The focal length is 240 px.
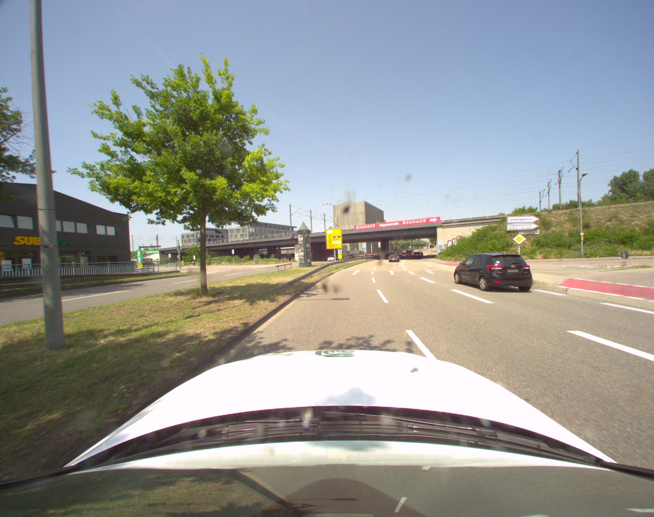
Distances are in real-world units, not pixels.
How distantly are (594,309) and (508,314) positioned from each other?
266cm

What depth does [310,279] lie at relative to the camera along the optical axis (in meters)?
14.5

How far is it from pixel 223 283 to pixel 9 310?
267 inches

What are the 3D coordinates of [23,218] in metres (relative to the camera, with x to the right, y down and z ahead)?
(-25.35, -3.09, 20.15)

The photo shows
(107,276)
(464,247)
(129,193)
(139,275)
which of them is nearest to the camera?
(129,193)

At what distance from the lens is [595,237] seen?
28.6 m

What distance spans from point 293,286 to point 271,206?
3.74 meters

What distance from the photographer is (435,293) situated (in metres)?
9.65

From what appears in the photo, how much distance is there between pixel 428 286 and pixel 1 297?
59.7 feet

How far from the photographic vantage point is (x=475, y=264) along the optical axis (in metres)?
11.1

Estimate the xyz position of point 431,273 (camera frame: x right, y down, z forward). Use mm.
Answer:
(7973, 1275, 19555)

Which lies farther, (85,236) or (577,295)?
(85,236)

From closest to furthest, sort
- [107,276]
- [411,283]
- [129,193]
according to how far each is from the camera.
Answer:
[129,193] < [411,283] < [107,276]

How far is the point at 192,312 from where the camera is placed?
255 inches

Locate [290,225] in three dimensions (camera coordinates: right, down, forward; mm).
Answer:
(-10777, -8083, 64203)

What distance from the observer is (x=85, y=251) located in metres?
25.2

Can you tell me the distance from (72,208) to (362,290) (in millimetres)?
30347

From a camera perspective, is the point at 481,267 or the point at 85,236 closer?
the point at 481,267

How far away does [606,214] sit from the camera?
32195 millimetres

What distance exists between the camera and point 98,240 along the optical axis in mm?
26522

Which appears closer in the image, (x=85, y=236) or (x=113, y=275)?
(x=113, y=275)

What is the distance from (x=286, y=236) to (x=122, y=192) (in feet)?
198

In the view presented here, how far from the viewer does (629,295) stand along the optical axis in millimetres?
8638
